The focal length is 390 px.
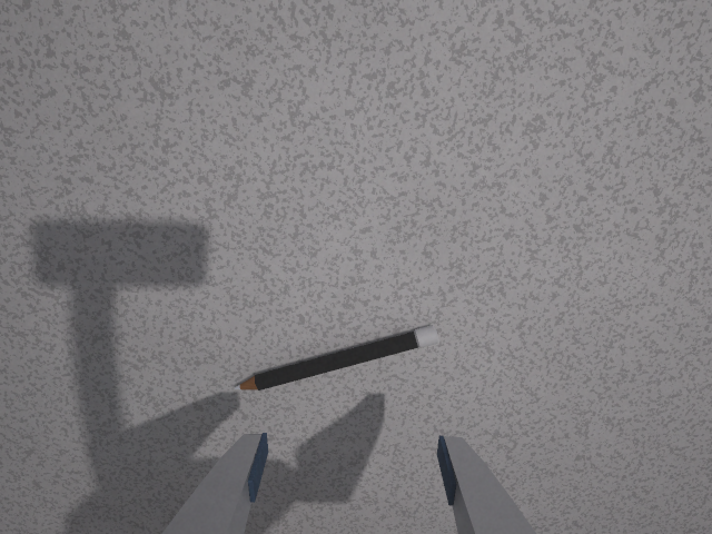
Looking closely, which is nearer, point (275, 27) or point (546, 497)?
point (275, 27)

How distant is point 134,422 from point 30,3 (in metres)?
0.210

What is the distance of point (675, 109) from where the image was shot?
172 millimetres

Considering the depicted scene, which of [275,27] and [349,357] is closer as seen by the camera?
[275,27]

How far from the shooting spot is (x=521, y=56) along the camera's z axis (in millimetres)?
163

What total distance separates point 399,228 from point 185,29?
0.407 feet

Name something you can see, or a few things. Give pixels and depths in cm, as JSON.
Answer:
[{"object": "pencil", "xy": [343, 358], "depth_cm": 20.5}]

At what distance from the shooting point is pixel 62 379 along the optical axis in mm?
217

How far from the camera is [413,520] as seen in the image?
0.262 metres

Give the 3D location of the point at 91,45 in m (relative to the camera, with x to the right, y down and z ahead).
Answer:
(-0.109, -0.091, 0.159)

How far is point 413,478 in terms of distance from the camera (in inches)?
9.78

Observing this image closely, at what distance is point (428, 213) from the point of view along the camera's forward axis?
0.612 feet

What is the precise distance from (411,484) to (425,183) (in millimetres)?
193

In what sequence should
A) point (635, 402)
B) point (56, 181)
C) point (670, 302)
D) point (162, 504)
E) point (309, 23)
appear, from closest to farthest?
point (309, 23) → point (56, 181) → point (670, 302) → point (635, 402) → point (162, 504)

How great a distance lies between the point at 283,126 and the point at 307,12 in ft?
0.148

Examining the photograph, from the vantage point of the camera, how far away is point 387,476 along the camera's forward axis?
0.812ft

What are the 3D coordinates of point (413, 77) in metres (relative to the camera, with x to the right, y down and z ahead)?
(0.025, -0.081, 0.165)

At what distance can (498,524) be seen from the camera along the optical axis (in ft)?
0.377
